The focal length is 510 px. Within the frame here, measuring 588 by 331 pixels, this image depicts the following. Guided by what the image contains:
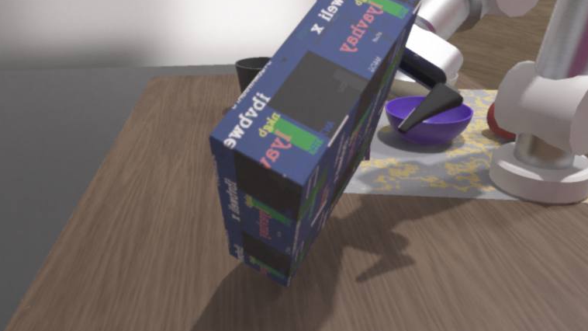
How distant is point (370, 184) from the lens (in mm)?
645

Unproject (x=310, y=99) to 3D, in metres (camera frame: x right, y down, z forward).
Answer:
(0.010, -0.039, 0.298)

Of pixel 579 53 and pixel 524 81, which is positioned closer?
pixel 579 53

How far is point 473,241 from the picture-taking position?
525mm

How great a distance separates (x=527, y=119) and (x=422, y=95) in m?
0.351

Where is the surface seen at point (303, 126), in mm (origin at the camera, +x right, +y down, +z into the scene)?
(6, -22, 289)

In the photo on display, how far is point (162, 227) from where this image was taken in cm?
55.9

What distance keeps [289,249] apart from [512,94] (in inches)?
15.00

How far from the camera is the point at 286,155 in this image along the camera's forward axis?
27.9 cm

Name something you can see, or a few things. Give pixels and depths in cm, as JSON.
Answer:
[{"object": "bowl", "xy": [427, 130], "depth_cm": 71.7}, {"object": "box", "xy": [309, 121], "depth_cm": 29.1}]

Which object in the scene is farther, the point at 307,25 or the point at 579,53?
the point at 579,53

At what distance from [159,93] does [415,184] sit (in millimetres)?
596

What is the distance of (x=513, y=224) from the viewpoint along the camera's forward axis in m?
0.553

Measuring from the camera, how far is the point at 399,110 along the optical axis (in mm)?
819

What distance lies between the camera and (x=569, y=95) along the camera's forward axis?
0.545m

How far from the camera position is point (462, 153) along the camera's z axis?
0.733 m

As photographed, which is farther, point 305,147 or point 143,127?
point 143,127

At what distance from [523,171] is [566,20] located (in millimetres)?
177
